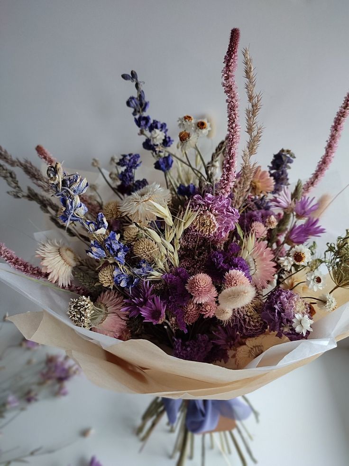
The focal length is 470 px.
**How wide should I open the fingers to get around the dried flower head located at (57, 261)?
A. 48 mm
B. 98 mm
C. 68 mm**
A

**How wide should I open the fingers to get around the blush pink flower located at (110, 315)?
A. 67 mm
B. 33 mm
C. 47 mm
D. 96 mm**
C

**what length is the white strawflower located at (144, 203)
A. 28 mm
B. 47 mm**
B

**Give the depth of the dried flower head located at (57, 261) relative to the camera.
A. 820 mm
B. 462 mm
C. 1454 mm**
B

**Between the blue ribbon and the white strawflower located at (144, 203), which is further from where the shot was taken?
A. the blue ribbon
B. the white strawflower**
A

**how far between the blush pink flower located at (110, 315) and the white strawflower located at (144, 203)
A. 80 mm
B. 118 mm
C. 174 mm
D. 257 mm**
B

